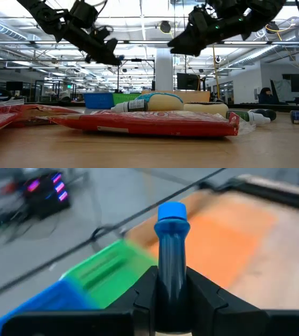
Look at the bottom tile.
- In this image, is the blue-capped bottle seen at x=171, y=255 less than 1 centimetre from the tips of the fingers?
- No.
